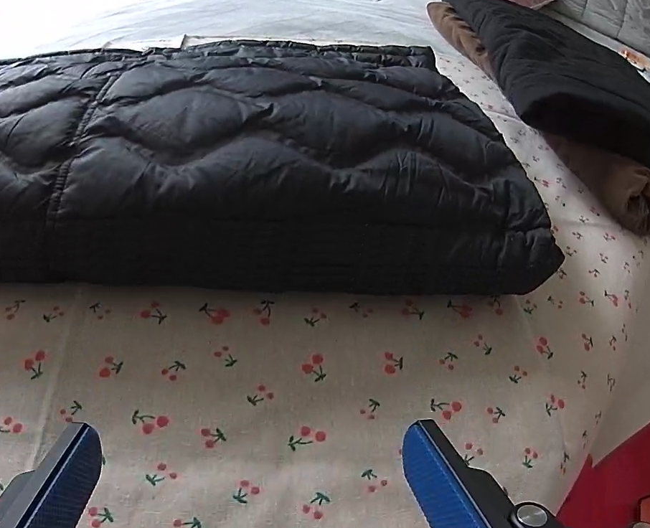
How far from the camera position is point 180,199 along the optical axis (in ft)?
0.76

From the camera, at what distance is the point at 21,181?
220 mm

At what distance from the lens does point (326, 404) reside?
0.23 m

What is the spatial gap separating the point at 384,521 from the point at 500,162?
246mm

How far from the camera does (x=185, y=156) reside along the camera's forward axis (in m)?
0.25

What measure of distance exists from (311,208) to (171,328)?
0.11m

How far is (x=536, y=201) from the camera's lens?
27.8cm

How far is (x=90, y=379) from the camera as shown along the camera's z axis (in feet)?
0.69

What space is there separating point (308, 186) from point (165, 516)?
0.19 m

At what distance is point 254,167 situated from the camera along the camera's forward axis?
24.4cm

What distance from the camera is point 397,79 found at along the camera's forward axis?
36.3 centimetres

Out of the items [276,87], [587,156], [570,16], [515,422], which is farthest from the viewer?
[570,16]

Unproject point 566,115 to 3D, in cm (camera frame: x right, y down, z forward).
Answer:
(24.9, -15.4, 38.6)

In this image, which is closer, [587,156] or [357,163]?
[357,163]

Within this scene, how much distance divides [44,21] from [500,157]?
0.89 meters

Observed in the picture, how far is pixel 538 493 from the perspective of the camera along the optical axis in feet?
0.68

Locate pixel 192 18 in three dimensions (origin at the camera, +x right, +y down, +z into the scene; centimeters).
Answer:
(-20.9, -43.1, 65.9)

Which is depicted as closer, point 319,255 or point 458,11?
point 319,255

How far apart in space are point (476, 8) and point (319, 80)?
49.5 cm

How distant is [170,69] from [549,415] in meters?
0.37

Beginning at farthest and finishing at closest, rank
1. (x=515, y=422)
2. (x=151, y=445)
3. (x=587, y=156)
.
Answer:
(x=587, y=156)
(x=515, y=422)
(x=151, y=445)

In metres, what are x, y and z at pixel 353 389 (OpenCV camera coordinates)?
(0.016, 0.068, 0.235)

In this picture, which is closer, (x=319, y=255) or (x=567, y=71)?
(x=319, y=255)
